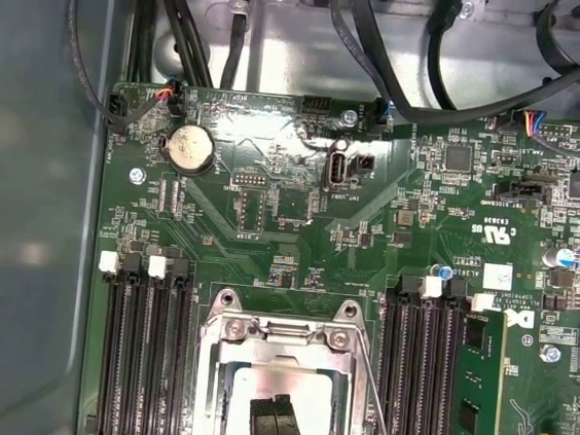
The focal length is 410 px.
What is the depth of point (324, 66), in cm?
20.3
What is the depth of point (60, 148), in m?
0.152
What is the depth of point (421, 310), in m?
0.179
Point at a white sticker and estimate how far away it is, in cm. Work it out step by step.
Location: (499, 275)
Edge pixels: (483, 276), (511, 278)
Span in pixels = √((511 - 483)² + (278 - 276)²) = 28 px
True span ≈ 1.3 cm
Depth = focal length · true span / span in pixels = 410 · 1.3 / 28 = 19.0 cm
